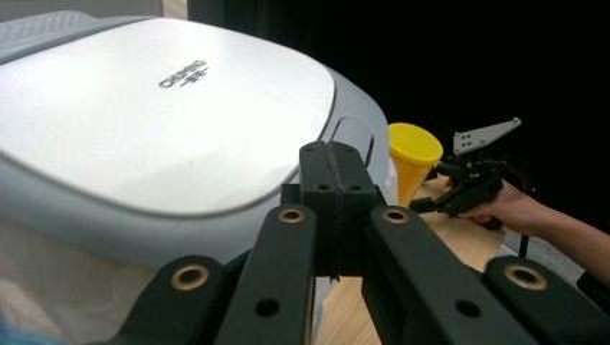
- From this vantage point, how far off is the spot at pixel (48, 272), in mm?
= 112
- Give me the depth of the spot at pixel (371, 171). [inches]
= 5.7
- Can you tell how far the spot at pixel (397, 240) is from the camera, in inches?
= 2.6
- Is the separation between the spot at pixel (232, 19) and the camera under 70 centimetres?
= No
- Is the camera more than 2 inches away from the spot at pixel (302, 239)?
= Yes
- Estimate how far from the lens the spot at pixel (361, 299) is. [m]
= 0.366
